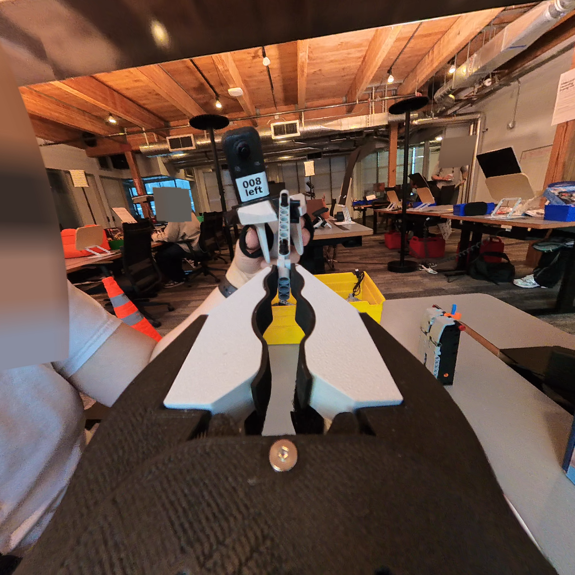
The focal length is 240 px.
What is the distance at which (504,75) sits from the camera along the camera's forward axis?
4.74 meters

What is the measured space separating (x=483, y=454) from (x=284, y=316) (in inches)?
18.10

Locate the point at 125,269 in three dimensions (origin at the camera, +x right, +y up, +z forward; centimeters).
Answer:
(-145.2, 16.0, 216.0)

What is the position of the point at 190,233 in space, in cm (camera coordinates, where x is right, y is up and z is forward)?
(-132.9, 73.3, 328.8)

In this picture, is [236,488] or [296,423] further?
[296,423]

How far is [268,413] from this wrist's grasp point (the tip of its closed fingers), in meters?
0.31

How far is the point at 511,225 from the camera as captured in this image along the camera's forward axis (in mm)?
1780

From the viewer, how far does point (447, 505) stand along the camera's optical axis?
4.3 centimetres

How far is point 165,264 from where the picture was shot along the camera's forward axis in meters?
3.41

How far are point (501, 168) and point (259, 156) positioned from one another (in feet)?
8.03

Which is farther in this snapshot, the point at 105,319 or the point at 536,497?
the point at 105,319

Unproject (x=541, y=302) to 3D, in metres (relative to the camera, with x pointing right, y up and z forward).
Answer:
(2.169, -0.126, 2.056)

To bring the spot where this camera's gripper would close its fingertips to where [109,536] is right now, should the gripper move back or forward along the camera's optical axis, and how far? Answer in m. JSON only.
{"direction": "back", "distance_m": 0.113}

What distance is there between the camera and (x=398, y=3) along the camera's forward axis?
6.678 ft

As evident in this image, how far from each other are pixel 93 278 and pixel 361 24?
3448 mm

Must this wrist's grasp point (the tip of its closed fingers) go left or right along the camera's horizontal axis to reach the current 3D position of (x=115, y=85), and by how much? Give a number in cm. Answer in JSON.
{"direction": "left", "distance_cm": 326.1}

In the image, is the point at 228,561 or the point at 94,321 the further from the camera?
the point at 94,321

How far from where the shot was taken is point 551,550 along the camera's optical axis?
8.14 inches

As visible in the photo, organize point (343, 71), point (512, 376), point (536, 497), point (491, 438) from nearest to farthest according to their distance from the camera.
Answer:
point (536, 497), point (491, 438), point (512, 376), point (343, 71)

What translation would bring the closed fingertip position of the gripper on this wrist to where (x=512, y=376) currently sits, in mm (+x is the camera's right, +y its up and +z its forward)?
(369, -158, 241)

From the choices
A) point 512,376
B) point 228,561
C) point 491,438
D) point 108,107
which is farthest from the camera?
point 108,107

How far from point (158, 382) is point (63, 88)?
599.5cm

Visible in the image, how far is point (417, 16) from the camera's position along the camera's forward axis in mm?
2060

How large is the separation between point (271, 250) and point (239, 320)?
18.5cm

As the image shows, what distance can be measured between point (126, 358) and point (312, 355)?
0.36 m

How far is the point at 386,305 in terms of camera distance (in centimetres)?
69.2

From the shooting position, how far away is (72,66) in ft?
7.83
